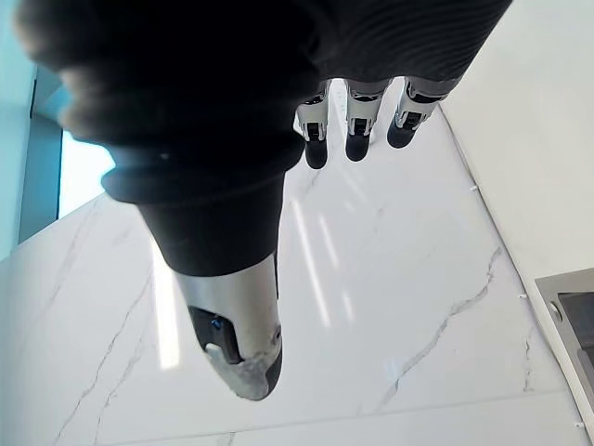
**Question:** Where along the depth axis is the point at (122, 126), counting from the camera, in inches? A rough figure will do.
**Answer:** About 2 in.

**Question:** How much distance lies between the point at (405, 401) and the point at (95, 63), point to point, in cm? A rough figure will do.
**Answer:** About 60 cm.

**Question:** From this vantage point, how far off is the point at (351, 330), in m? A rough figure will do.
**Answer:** About 0.56 m.

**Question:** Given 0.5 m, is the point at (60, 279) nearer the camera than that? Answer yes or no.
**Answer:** No.

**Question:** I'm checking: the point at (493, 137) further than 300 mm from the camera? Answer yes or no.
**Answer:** Yes.

